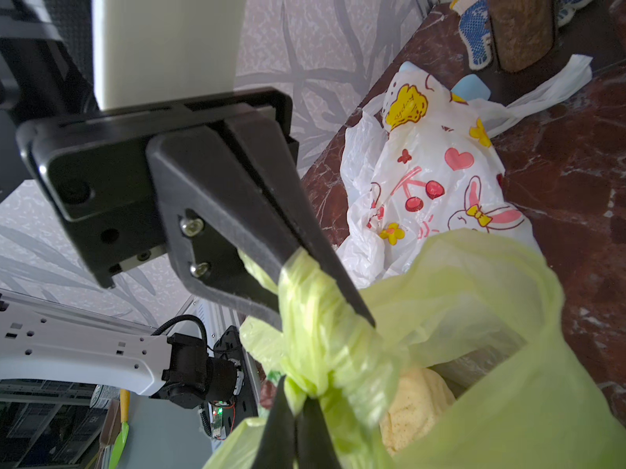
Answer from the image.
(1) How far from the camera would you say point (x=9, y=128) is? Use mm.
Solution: about 114 millimetres
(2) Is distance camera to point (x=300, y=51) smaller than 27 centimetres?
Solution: no
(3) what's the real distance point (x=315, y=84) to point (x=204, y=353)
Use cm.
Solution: about 55.4 centimetres
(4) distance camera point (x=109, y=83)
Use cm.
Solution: about 8.7 centimetres
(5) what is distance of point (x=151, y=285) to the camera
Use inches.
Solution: about 25.9 inches
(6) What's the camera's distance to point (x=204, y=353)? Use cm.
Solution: about 40.6 centimetres
